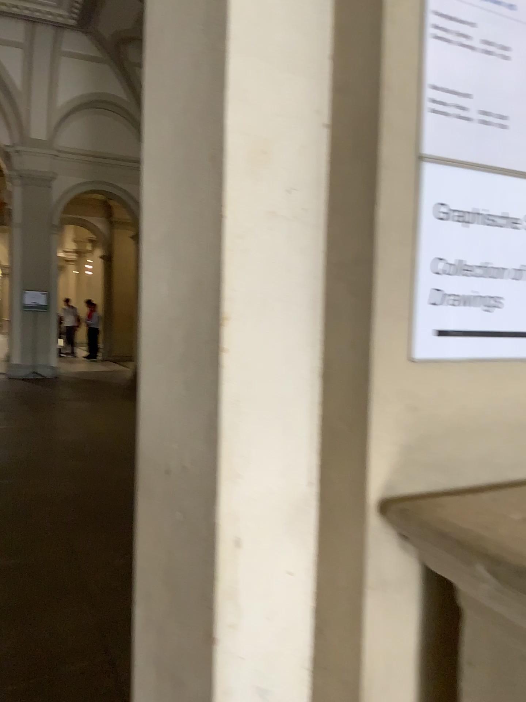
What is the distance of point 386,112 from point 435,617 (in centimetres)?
73

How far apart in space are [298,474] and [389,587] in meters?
0.22

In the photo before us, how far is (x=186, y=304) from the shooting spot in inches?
40.9

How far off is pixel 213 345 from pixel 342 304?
218 mm

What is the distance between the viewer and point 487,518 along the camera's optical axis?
77 centimetres

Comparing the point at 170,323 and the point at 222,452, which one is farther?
the point at 170,323

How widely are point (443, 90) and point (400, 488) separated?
0.61 metres

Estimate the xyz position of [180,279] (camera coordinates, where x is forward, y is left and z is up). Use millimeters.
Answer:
(1145, 159, 125)

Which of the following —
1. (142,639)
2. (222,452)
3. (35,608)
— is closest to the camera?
(222,452)

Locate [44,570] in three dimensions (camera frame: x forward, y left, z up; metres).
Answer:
(2.92, 1.09, -1.14)

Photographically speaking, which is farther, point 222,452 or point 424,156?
point 222,452

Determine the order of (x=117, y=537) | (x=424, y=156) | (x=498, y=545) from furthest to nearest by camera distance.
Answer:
1. (x=117, y=537)
2. (x=424, y=156)
3. (x=498, y=545)

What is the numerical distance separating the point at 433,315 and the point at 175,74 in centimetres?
62

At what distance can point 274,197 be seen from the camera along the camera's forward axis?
915 millimetres

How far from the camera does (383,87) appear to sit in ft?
2.85

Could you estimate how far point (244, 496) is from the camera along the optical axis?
960 mm

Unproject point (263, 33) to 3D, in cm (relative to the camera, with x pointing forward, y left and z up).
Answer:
(91, 0, 49)

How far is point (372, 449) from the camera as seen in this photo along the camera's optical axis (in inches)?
35.5

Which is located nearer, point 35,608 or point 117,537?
point 35,608

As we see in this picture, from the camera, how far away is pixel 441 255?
2.91ft

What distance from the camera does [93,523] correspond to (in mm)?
3574

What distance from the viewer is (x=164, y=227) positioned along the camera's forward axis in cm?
117

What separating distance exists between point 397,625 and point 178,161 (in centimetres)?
95
